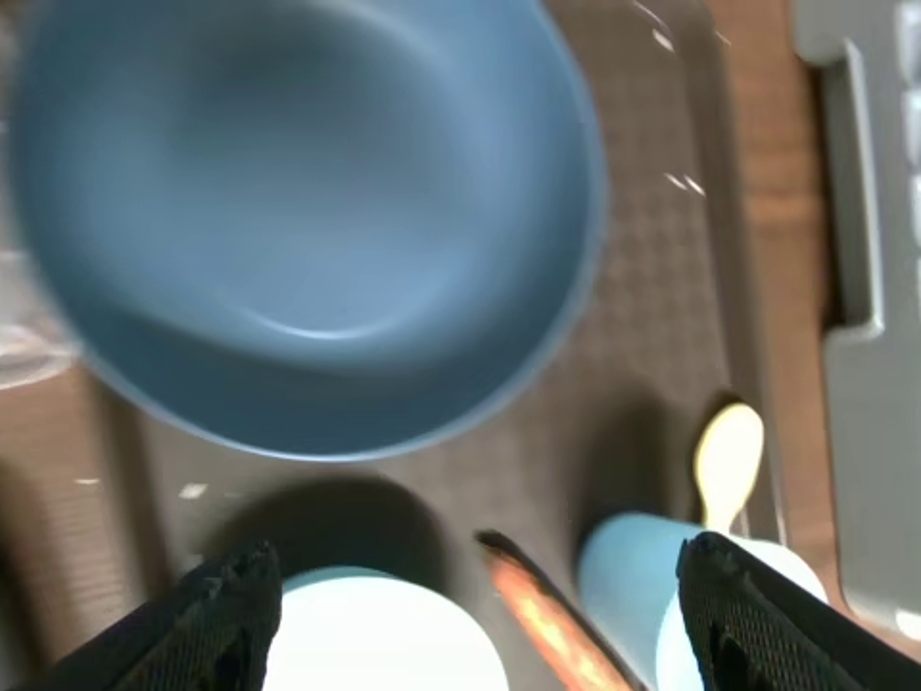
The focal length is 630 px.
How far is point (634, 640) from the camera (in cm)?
25.3
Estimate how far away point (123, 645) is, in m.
0.060
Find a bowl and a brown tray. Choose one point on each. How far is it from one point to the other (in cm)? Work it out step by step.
Bowl: at (306, 169), depth ~ 25.5 cm
Brown tray: at (574, 459), depth ~ 30.0 cm
Difference in the image plane ~ 17.2 cm
Depth difference = 30.0 - 25.5 = 4.5 cm
Total distance = sqrt(difference in the image plane**2 + depth difference**2) = sqrt(17.2**2 + 4.5**2) = 17.8 cm
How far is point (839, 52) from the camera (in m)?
0.320
